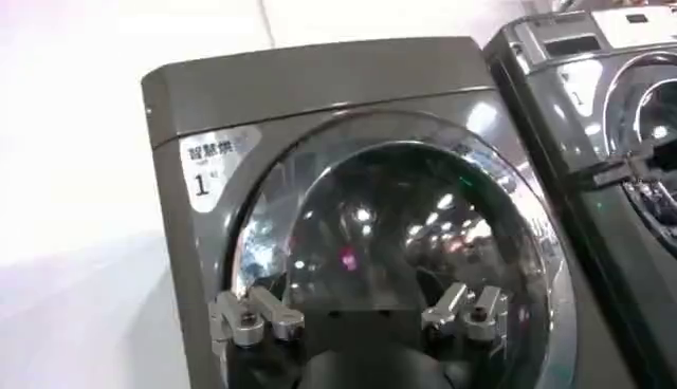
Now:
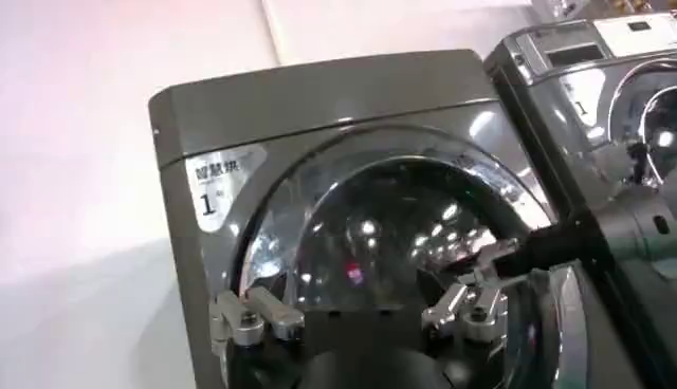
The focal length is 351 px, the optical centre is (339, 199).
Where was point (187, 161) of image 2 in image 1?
[181, 140]
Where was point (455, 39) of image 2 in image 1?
[453, 31]
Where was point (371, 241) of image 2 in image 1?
[366, 229]
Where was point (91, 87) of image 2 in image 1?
[82, 70]
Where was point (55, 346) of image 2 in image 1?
[45, 331]
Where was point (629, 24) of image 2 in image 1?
[628, 16]
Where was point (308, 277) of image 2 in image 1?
[301, 264]
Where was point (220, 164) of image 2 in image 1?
[214, 145]
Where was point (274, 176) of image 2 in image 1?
[267, 158]
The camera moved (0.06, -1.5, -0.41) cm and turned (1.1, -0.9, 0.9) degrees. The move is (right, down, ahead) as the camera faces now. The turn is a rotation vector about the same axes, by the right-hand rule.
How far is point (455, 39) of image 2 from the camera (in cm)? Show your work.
Match in image 1: (453, 31)
Lens distortion: small
With the camera's turn undone = (453, 31) rotated by (-1.1, 0.9, -0.9) degrees = (455, 37)
Shift in y = 37 - 39 = -2 px, too small to triangulate
Depth by eye ≈ 184.8 cm
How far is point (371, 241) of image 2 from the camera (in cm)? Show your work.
Match in image 1: (366, 229)
Lens distortion: small
With the camera's turn undone = (366, 229) rotated by (-1.1, 0.9, -0.9) degrees = (372, 235)
Shift in y = 235 - 241 = -6 px, too small to triangulate
Depth by eye ≈ 56.2 cm
